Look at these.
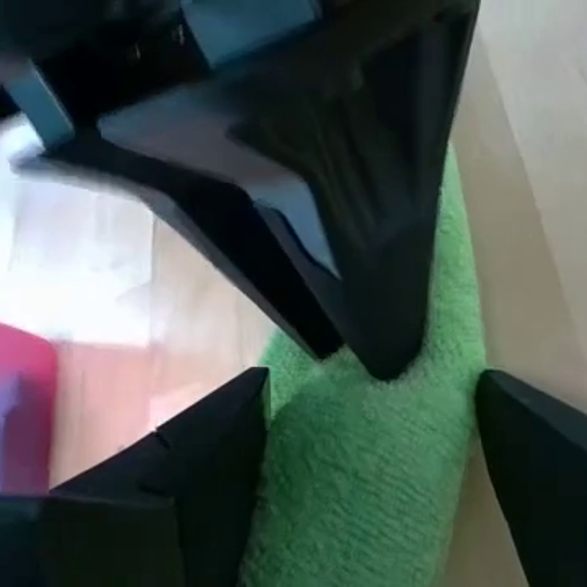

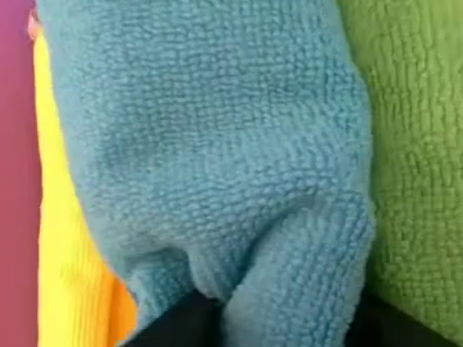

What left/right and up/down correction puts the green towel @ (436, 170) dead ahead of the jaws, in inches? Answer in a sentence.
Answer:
Correction is 1.2 in to the right and 1.4 in up.
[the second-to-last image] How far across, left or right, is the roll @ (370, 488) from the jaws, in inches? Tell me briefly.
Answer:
Roughly 0.1 in to the left.
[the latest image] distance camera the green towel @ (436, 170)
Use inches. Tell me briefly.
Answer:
Depth: 3.6 in.
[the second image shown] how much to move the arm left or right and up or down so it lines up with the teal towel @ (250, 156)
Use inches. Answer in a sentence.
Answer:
That's 0.3 in to the left and 1.5 in up.
